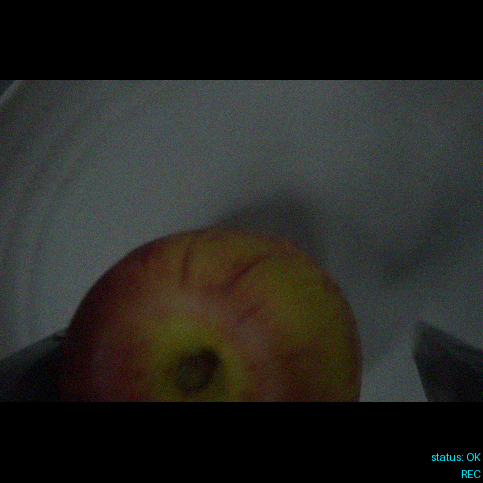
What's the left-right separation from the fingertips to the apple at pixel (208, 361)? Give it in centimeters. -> Left by 0.9 cm.
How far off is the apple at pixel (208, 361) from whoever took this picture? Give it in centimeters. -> Roughly 9.4 cm.
